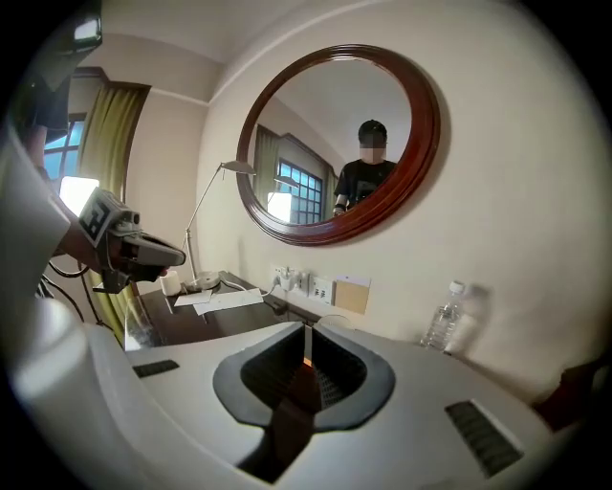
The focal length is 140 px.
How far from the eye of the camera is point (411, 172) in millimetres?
262

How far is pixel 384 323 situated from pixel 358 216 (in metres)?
0.318

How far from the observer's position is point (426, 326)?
30.0 cm

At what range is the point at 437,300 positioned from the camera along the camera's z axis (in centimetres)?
28.2

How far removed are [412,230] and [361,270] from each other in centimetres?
16.9

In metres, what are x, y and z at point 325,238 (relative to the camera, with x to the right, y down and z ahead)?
(0.046, -0.027, 0.408)

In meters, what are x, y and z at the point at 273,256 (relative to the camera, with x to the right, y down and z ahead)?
(-0.149, 0.032, 0.575)

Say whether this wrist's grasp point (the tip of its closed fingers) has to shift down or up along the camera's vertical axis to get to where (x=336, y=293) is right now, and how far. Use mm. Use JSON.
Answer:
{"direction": "down", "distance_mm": 90}

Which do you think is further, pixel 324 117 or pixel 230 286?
pixel 230 286

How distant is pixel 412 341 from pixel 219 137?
1.455 metres

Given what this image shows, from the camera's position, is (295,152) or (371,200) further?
(295,152)

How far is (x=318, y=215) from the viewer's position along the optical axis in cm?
42.7

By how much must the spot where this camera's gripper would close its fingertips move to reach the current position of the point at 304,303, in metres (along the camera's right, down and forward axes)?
(-0.012, 0.155, 0.411)

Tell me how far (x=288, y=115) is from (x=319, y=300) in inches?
27.87

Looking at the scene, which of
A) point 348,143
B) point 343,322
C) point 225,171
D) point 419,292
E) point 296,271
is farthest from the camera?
point 225,171

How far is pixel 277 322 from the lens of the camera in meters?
0.439

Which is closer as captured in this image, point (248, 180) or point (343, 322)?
point (343, 322)

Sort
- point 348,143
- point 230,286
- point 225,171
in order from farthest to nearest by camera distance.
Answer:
1. point 225,171
2. point 230,286
3. point 348,143

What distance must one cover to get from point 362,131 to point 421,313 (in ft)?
1.689

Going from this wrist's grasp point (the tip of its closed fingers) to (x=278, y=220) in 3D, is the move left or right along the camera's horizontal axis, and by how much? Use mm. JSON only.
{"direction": "left", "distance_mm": 105}

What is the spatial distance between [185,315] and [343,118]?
0.829 meters

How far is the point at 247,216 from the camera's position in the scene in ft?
2.128

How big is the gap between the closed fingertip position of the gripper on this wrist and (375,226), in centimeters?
30.3

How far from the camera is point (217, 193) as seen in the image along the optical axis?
0.809 meters

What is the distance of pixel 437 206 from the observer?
0.261 metres

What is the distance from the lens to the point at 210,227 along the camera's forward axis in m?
0.916

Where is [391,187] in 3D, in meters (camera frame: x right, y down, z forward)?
(0.191, -0.142, 0.293)
